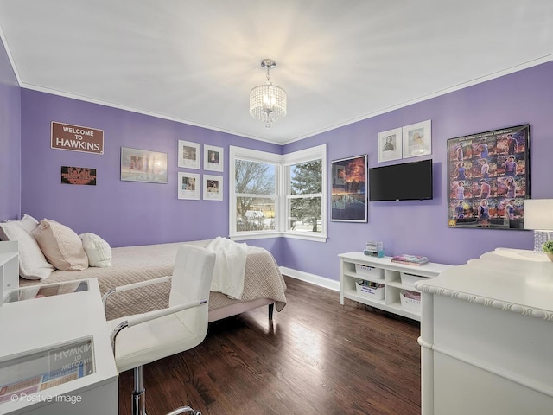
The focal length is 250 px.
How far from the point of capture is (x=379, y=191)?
3.30m

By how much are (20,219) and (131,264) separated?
1.41 metres

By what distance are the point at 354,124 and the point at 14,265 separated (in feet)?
12.4

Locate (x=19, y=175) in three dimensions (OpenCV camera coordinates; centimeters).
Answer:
(-265, -32, 262)

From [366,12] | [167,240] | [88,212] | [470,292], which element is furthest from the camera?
[167,240]

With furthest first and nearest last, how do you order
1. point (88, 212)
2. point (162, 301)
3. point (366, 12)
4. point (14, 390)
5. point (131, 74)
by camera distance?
point (88, 212)
point (131, 74)
point (162, 301)
point (366, 12)
point (14, 390)

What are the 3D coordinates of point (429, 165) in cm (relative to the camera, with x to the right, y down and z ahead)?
(171, -47, 283)

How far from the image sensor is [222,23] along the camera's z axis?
179 centimetres

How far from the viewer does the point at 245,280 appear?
254 centimetres

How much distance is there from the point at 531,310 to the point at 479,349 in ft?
0.71

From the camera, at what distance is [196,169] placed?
386 centimetres

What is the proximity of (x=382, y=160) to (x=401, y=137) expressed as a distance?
353mm

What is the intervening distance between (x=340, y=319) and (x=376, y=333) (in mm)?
421

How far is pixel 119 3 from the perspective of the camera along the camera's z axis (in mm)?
1624

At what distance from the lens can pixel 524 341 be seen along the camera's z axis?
2.44ft

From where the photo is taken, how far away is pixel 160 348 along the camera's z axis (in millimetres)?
1264

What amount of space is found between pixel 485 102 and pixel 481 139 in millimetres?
372

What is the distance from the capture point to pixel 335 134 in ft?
13.0

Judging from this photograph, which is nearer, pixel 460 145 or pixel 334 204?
pixel 460 145

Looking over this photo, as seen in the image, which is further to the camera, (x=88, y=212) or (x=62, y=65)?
(x=88, y=212)

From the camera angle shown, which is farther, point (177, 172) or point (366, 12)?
point (177, 172)

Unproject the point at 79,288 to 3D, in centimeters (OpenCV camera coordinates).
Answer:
(-116, 47, 149)

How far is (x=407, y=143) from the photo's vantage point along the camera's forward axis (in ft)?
10.2
